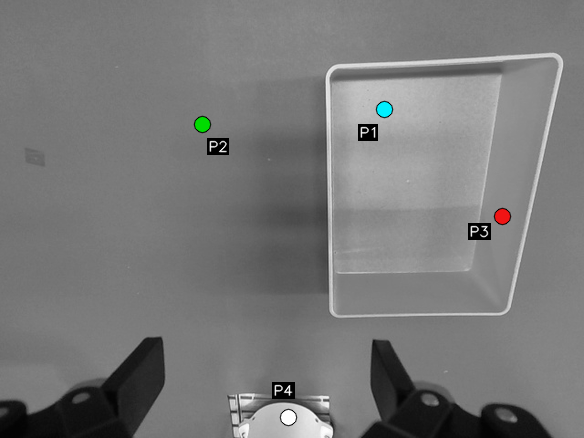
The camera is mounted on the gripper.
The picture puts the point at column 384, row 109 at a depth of 47.6 cm.
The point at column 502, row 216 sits 46.9 cm from the camera.
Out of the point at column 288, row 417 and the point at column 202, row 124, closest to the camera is the point at column 202, row 124.
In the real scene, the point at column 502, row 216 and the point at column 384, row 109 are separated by 21.4 cm, point to point.
